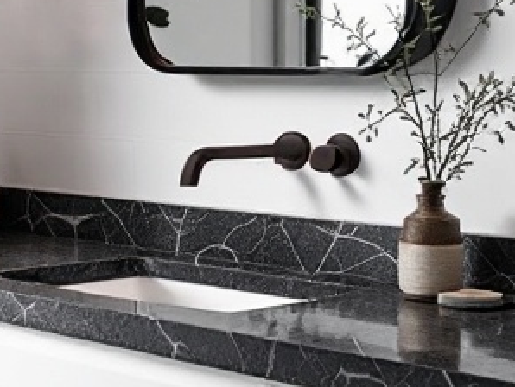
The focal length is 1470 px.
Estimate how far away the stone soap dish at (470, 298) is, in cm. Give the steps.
Edge pixels: (437, 299), (504, 299)
True size: about 8.6 cm
Size in pixels = 504 - 437 = 67 px
Distance = focal length * true size / size in pixels = 1470 * 8.6 / 67 = 188.7 cm
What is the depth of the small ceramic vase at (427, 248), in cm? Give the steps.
Edge pixels: (429, 181), (429, 300)
True size: about 15.7 cm
Size in pixels = 300 - 181 = 119 px
Distance = focal length * true size / size in pixels = 1470 * 15.7 / 119 = 193.9 cm
